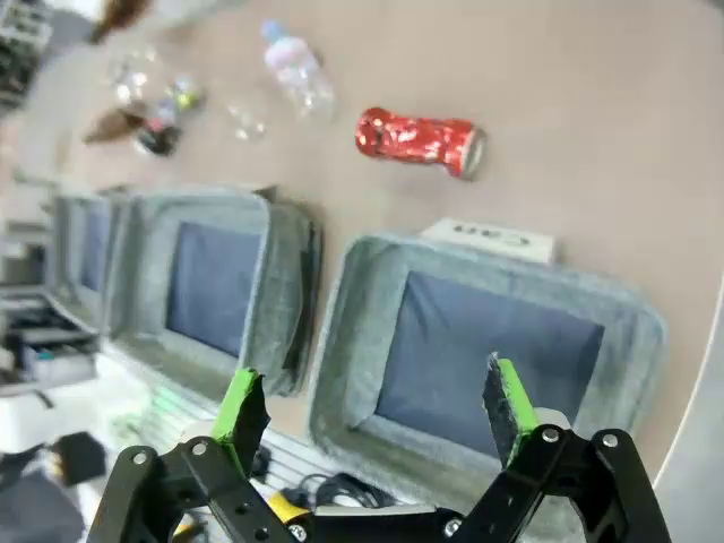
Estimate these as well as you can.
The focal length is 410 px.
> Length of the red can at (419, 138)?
about 5.0 inches
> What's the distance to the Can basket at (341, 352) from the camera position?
about 16.2 inches
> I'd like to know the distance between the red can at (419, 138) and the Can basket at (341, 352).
about 8.8 inches
